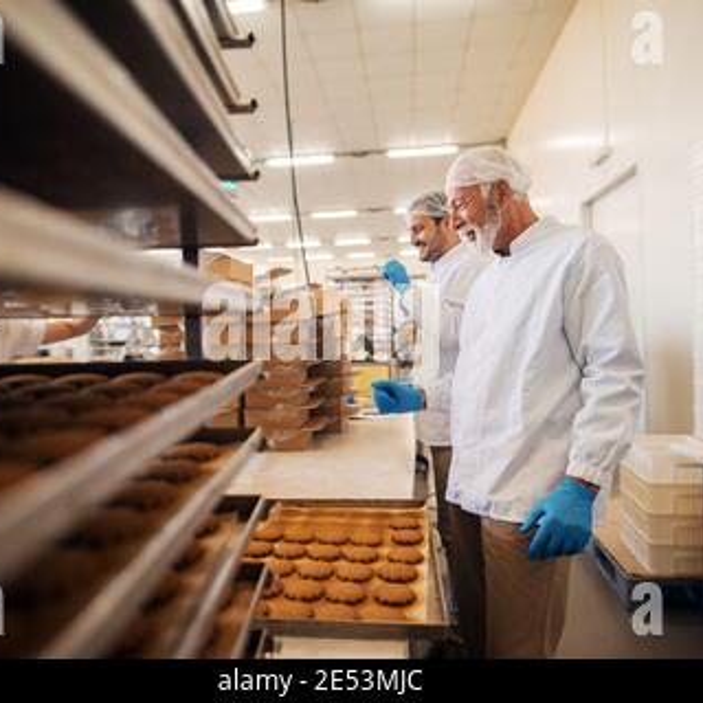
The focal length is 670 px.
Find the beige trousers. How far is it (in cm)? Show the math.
Position in the image: (521, 596)
Edge pixels: (506, 523), (534, 657)
Size in pixels = sqrt((534 - 506)**2 + (657 - 523)**2) = 137 px
Real size ~ 29.3 cm
Depth = focal length * real size / size in pixels = 670 * 29.3 / 137 = 143.3 cm
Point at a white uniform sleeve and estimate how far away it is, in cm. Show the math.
Position in the image: (603, 363)
Edge pixels: (596, 236), (605, 484)
Size in pixels = sqrt((605 - 596)**2 + (484 - 236)**2) = 248 px
Real size ~ 49.8 cm
Depth = focal length * real size / size in pixels = 670 * 49.8 / 248 = 134.5 cm
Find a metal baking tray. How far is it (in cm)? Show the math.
Position in the image: (148, 563)
Edge pixels: (69, 657), (258, 431)
Size in pixels = sqrt((258 - 69)**2 + (657 - 431)**2) = 295 px
Real size ~ 29.7 cm
Depth = focal length * real size / size in pixels = 670 * 29.7 / 295 = 67.5 cm
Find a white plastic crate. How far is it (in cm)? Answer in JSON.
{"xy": [662, 495], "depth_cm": 214.6}
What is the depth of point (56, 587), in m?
0.73
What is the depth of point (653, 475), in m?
2.15
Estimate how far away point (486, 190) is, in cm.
160.1
